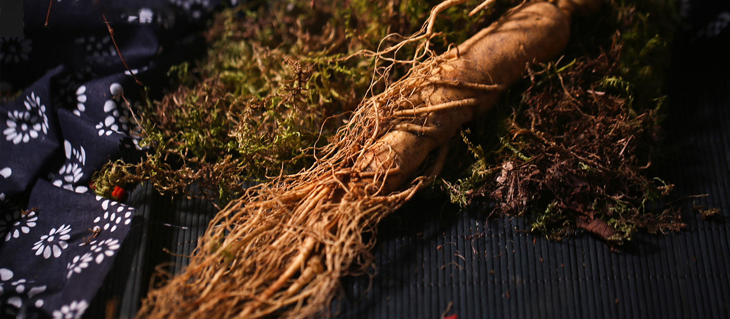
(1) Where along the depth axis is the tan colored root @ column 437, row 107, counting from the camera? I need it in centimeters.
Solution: 21.8 centimeters
